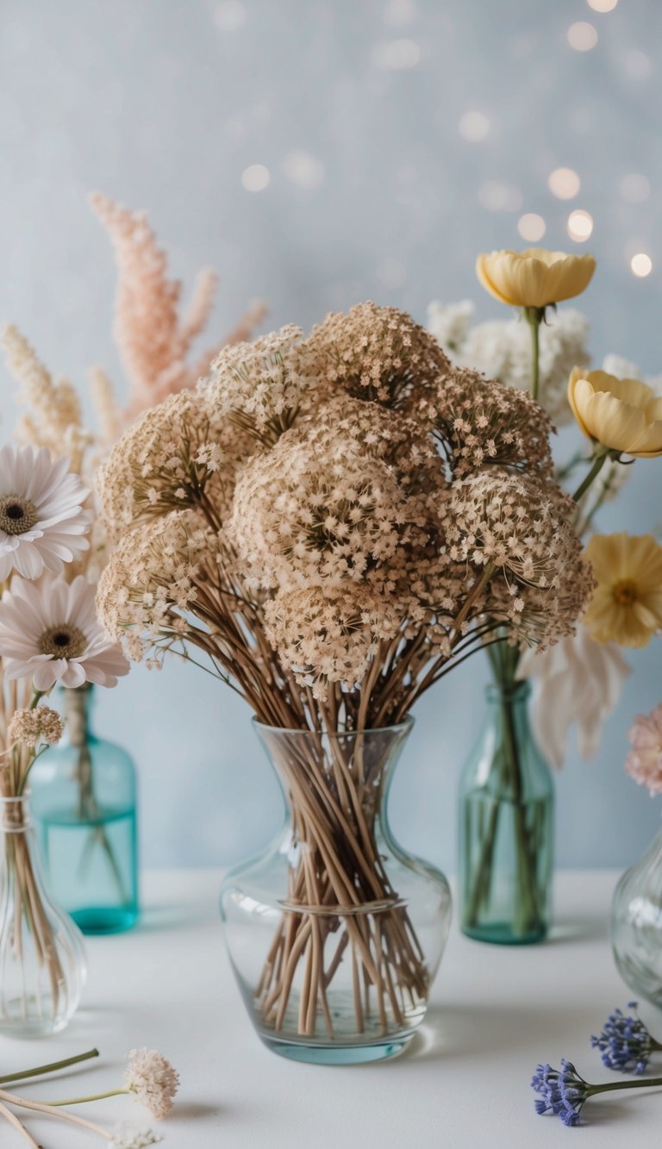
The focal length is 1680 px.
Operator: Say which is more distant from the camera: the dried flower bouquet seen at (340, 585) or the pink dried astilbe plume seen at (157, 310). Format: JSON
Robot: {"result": "pink dried astilbe plume"}
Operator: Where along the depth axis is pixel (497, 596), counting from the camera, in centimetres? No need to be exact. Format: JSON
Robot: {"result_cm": 93}
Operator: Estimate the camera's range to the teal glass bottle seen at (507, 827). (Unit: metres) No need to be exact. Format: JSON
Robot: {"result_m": 1.22}
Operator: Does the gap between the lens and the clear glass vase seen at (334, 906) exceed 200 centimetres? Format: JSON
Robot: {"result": false}
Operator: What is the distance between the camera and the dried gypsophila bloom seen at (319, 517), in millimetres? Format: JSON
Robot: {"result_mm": 872}
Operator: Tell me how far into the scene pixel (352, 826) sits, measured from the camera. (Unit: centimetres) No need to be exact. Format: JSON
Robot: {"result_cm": 99}
